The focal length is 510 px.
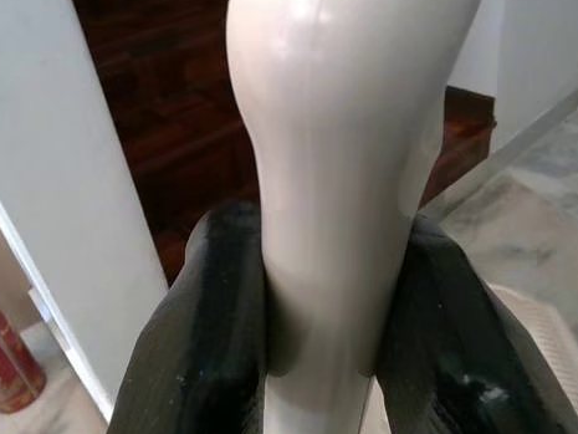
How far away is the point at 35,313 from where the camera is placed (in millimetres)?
1149

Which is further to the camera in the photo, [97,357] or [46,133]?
[97,357]

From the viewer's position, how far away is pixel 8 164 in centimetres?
54.4

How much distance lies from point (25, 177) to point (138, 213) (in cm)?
15.4

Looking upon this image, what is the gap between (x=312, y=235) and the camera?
0.07 metres

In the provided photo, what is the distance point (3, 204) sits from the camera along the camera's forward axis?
557mm

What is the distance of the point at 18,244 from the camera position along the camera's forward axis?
64.5 cm

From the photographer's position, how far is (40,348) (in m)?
1.10

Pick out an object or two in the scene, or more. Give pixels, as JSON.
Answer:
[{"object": "broom", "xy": [348, 127]}]

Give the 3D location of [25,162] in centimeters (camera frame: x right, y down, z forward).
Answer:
(-29.2, -6.1, 55.4)

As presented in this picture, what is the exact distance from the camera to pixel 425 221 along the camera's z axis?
77 millimetres

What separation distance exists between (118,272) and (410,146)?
68.8 cm

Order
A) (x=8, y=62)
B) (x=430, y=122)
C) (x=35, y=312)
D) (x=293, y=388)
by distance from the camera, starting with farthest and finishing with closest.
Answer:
(x=35, y=312)
(x=8, y=62)
(x=293, y=388)
(x=430, y=122)

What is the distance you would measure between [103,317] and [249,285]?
2.316 feet

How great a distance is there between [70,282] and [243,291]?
65.3 cm

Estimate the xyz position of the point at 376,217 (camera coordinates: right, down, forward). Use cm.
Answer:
(1.1, 0.0, 6.4)

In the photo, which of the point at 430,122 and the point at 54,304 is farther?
the point at 54,304

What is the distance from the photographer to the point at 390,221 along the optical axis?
6.6cm
